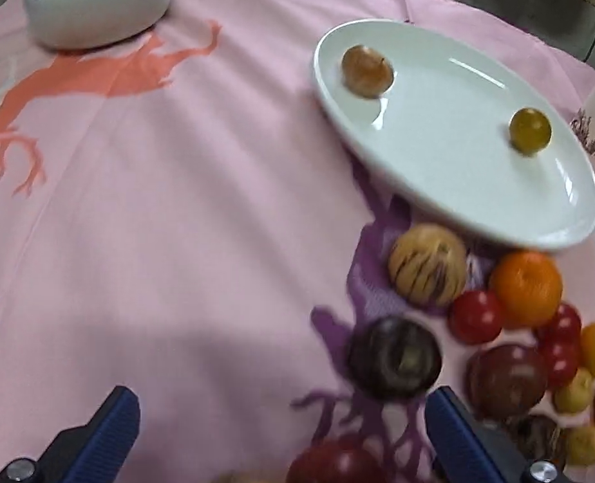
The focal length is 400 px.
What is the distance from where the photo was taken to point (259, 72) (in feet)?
0.93

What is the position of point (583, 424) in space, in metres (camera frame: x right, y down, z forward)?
(0.185, 0.110, 0.184)

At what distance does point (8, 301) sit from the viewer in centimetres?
15.7

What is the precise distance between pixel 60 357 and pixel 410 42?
37.0 cm

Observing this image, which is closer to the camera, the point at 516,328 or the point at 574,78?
the point at 516,328

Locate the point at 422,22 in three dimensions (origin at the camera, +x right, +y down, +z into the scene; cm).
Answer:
(14.5, -25.6, 39.3)

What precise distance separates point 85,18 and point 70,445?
311 millimetres

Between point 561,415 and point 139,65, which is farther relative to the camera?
point 139,65

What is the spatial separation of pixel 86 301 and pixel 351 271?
0.14m

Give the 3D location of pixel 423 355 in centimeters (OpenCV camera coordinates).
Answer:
(5.8, 5.1, 16.9)

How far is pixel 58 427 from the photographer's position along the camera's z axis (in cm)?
13.5

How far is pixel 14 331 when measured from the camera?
0.15m

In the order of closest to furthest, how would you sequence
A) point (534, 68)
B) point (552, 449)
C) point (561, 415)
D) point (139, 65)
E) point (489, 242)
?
point (552, 449) → point (561, 415) → point (489, 242) → point (139, 65) → point (534, 68)

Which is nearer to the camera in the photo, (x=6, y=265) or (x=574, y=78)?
(x=6, y=265)

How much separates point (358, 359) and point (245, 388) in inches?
2.05

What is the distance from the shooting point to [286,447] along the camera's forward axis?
6.05 inches

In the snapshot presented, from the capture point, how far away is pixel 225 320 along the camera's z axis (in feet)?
0.59

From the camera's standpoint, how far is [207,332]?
174mm

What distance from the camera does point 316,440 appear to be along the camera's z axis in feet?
0.52

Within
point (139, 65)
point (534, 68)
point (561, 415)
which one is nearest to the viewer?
point (561, 415)

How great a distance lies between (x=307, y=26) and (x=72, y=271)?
293 mm

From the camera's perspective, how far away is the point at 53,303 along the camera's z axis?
16.3cm

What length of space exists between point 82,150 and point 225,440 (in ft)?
0.61
